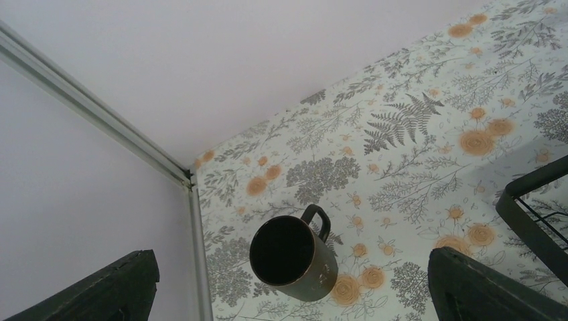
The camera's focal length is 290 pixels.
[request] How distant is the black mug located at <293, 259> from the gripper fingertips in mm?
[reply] 333 millimeters, roughly.
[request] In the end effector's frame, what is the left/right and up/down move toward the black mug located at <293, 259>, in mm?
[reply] It's 6 millimeters right and 230 millimeters down in the gripper's frame.
